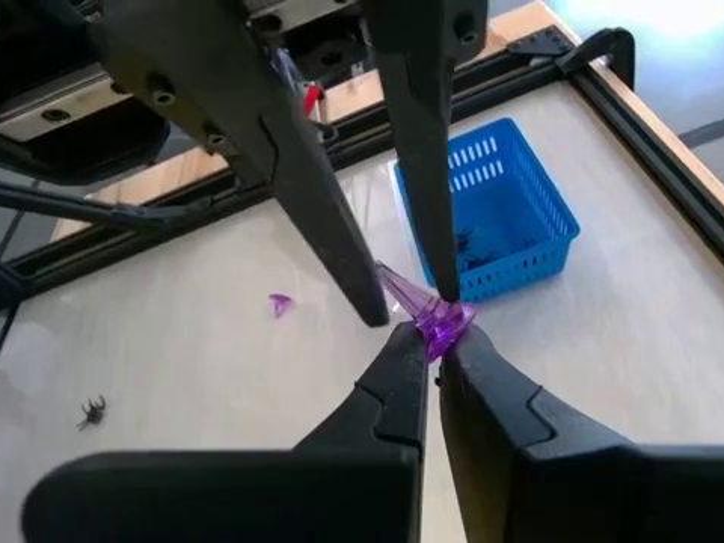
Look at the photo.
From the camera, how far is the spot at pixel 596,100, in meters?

0.462 m

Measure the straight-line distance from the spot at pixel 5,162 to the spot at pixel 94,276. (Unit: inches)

22.3 in

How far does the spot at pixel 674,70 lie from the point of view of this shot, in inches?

63.7 in

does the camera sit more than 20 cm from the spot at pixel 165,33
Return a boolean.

false

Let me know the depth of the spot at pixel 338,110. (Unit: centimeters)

65.4 cm

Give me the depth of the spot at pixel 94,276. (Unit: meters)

0.644 m

